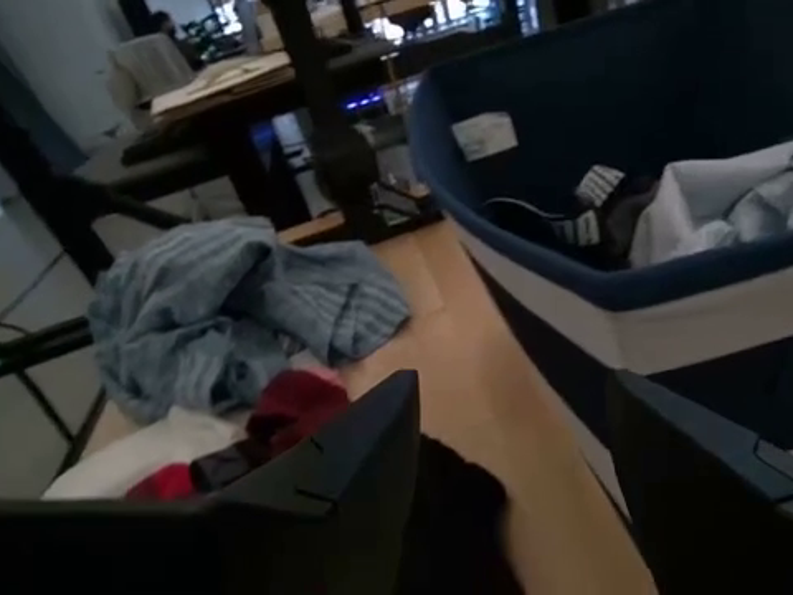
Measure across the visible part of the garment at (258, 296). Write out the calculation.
Actual span ≈ 30.2 cm
Opposite edges: (100, 366), (368, 249)
Span in pixels = √((368 - 100)² + (366 - 249)²) = 292 px
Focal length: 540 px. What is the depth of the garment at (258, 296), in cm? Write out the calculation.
Distance from the camera = focal length · actual span / span in pixels = 540 · 30.2 / 292 = 55.8 cm
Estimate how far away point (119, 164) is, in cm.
110.8
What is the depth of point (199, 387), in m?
0.482
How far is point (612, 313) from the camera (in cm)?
13.8
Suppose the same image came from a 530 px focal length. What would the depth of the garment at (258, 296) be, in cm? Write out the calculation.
Distance from the camera = focal length · actual span / span in pixels = 530 · 30.2 / 292 = 54.8 cm
